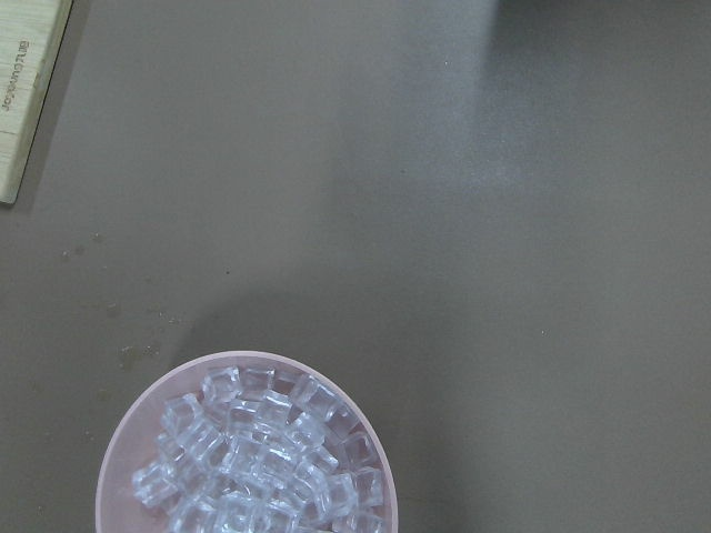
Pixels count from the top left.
* **the point at (527, 70) camera range:** 43 centimetres.
* **camera-to-point at (597, 27) distance:** 42 centimetres.
* **depth of the point at (371, 348):** 42 centimetres.
* **nearest to cam (the point at (94, 108)|the point at (683, 132)):** The point at (683, 132).
* **the point at (683, 132) ↔ the point at (527, 70) distance:** 13 centimetres.
* **the point at (371, 348) distance from the point at (211, 298):** 15 centimetres.
